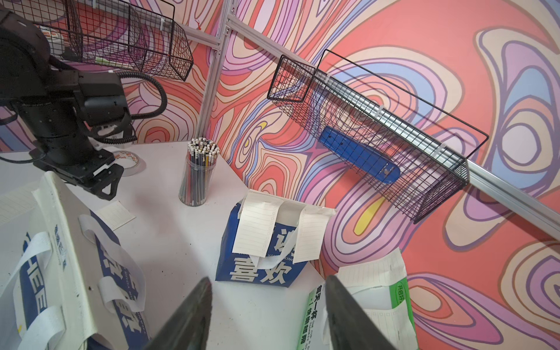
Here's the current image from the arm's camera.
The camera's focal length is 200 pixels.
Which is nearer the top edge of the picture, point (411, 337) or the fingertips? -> the fingertips
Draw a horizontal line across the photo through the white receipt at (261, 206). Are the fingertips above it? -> nope
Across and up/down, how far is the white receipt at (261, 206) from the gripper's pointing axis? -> left by 2.1 centimetres, down by 12.9 centimetres
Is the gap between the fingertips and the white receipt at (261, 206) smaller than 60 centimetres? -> yep
